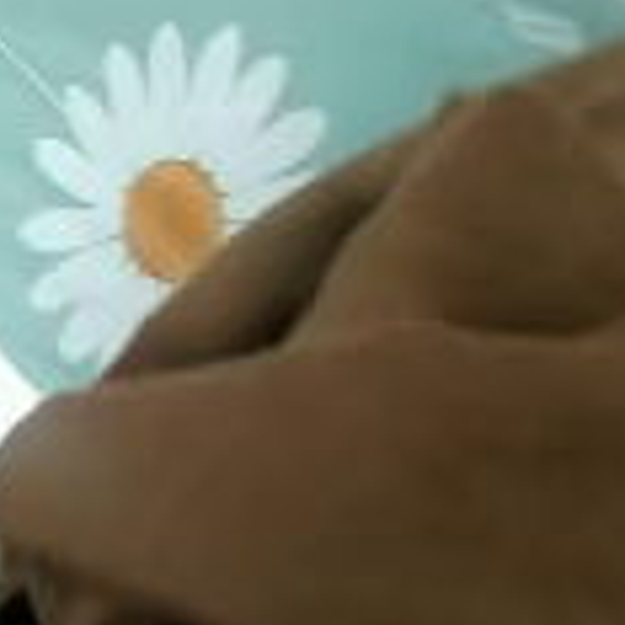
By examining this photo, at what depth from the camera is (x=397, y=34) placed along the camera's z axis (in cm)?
35.7

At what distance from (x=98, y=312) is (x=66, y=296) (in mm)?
14

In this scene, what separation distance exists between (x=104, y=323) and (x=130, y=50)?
90 mm

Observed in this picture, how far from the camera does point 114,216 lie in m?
0.399

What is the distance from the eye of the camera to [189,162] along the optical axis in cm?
38.6

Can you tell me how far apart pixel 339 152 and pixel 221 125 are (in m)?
0.041

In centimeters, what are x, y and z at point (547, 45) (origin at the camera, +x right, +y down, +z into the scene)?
(6.1, -7.1, 33.7)

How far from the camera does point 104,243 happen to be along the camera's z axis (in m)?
0.400

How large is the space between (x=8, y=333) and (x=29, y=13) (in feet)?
0.366

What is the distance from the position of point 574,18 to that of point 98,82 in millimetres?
154

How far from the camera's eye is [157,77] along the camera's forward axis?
39.3cm

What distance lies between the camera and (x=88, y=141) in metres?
0.404

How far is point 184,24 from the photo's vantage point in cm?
38.9

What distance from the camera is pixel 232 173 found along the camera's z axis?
37.9 centimetres

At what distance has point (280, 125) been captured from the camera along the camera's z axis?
37.2cm

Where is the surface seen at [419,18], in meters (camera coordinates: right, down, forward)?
(0.030, -0.083, 0.354)

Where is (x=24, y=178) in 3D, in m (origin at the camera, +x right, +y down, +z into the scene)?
(-0.099, -0.046, 0.416)
